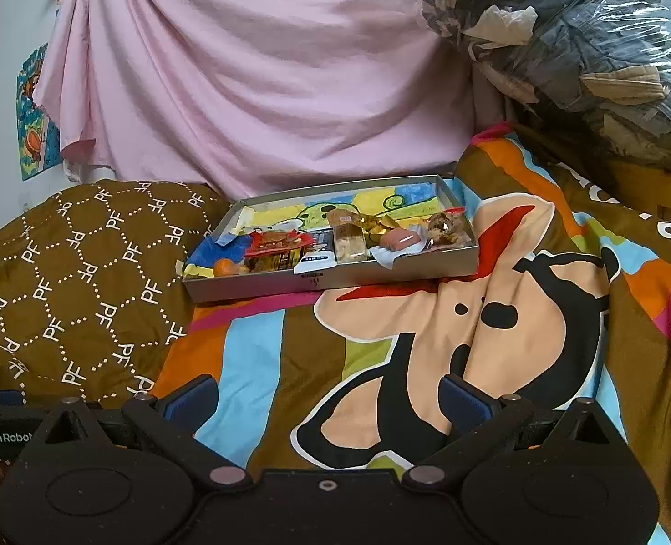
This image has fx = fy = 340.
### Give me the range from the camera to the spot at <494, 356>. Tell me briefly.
The camera is 243 mm from the spot at <494, 356>.

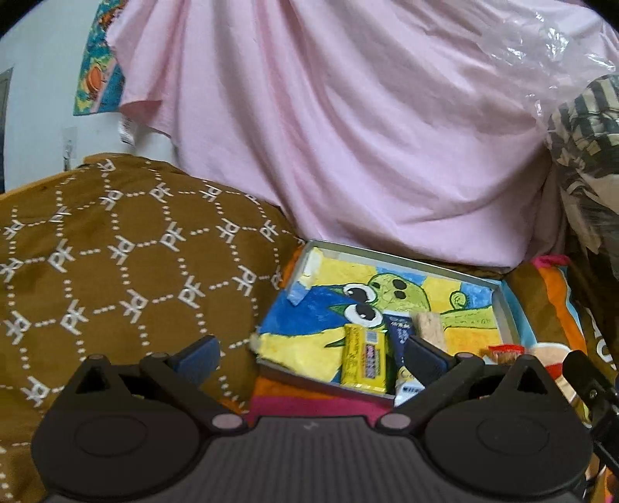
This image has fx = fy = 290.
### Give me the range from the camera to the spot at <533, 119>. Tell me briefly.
The camera is 392 mm from the spot at <533, 119>.

